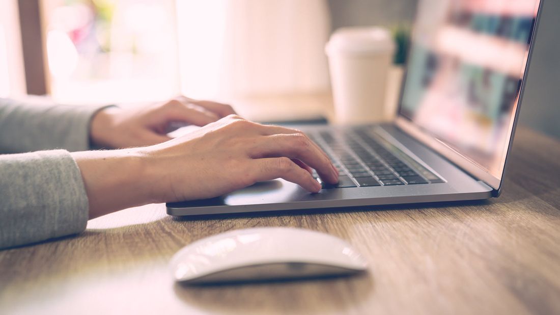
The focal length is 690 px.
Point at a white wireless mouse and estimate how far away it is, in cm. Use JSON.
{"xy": [264, 256], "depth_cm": 37.7}
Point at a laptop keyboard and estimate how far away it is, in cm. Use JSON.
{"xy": [370, 161], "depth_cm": 56.1}
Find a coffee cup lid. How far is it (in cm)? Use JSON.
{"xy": [360, 41], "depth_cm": 78.0}
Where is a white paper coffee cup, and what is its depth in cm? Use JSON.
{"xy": [359, 73], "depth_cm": 79.9}
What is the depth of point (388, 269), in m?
0.40
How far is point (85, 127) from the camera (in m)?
0.63
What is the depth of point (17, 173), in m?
0.44
